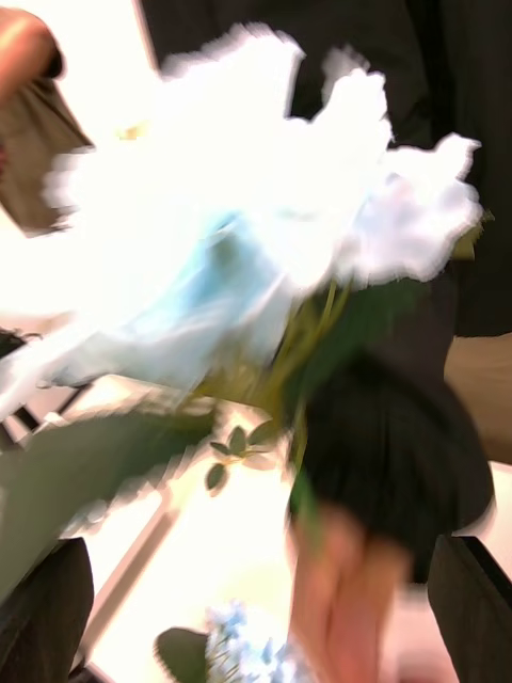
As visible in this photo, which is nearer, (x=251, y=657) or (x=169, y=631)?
(x=251, y=657)

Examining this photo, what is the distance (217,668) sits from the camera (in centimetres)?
40.6

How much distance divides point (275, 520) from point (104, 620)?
0.881 ft

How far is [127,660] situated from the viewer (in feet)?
1.661

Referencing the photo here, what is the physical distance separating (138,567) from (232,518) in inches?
6.03

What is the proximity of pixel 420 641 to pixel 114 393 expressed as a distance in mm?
713

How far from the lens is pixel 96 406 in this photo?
2.966 ft

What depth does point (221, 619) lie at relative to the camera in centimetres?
43.6

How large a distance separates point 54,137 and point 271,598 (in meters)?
1.252

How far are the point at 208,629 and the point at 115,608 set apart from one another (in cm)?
15.8

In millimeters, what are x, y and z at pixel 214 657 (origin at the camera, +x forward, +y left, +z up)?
(419, 36, -318)

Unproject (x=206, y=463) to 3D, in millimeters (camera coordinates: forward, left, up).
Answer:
(665, 70, -192)

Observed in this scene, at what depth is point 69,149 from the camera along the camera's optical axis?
1.192 metres

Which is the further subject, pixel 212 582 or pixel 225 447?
pixel 225 447

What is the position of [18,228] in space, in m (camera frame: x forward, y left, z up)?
(1.254, 0.699, 0.344)

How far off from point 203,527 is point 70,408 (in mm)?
511

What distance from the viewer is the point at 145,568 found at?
0.583 metres

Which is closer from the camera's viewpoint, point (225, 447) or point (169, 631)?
point (169, 631)

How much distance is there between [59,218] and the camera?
1.245 metres

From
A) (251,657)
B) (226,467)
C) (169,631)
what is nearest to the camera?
(251,657)

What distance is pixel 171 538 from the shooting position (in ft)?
1.967

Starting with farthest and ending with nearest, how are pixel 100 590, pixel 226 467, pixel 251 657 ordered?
1. pixel 226 467
2. pixel 100 590
3. pixel 251 657

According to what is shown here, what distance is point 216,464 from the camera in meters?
0.643
